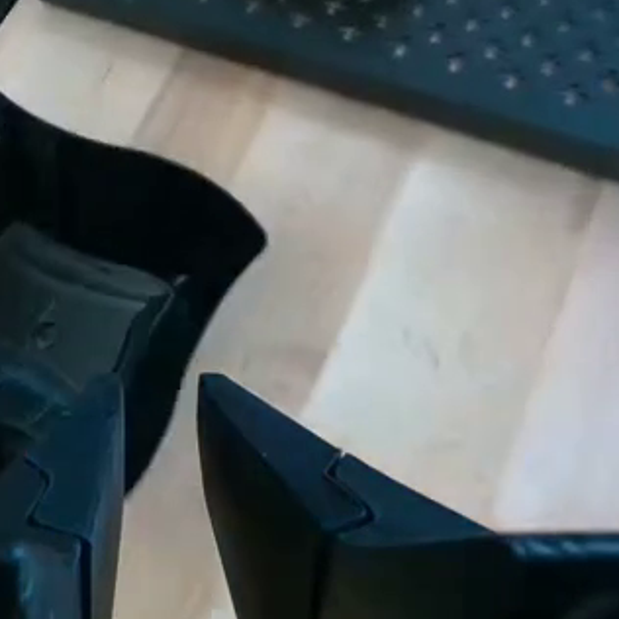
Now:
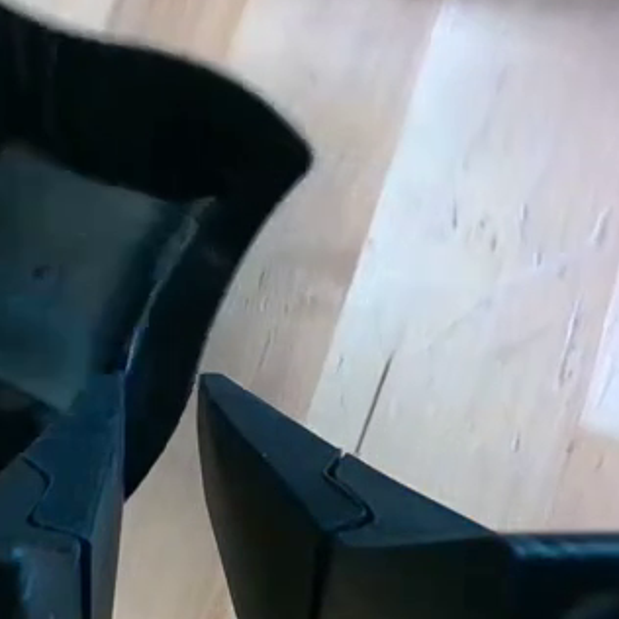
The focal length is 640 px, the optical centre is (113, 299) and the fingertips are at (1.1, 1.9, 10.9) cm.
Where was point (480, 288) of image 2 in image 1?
[423, 393]
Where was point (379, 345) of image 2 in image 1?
[337, 430]
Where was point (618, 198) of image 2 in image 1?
[536, 338]
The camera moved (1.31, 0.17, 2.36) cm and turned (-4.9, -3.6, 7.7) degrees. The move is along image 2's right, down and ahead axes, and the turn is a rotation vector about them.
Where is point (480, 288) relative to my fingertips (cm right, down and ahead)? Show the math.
Same point in image 1: (423, 393)
Lens distortion: small, but the shift is too small to rely on once the turn is undone
Depth ≈ 12.6 cm
Right of the camera = (x − centre x) × depth / focal length = (480 − 113) × 12.6 / 640 = 7.2 cm
Down from the camera = (y − centre y) × depth / focal length = (288 − 299) × 12.6 / 640 = -0.2 cm
Offset = (right, down, depth) − fingertips = (7.2, -0.2, 12.6) − (1.1, 1.9, 10.9) = (6.1, -2.1, 1.7) cm
Between the fingers? no
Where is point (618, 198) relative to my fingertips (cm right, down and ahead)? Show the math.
Same point in image 1: (536, 338)
Lens distortion: small
With the camera's turn undone = (536, 338) rotated by (4.9, 3.6, -7.7) degrees = (595, 221)
Disparity in x = 595 − 618 = -23 px
Pixels from centre = 595 − 113 = 482 px
Depth = (focal length × move right − pixels from centre × move ahead) / disparity = (640 × 1.31 − 482 × 2.36) / (-23) = (838.4 − 1137.52) / (-23) = -299.12 / (-23) = 13.0 cm
Right of the camera ≈ 10.4 cm
Down from the camera ≈ -2.1 cm
Offset = (right, down, depth) − fingertips = (10.4, -2.1, 13.0) − (1.1, 1.9, 10.9) = (9.3, -4.0, 2.1) cm
Between the fingers? no
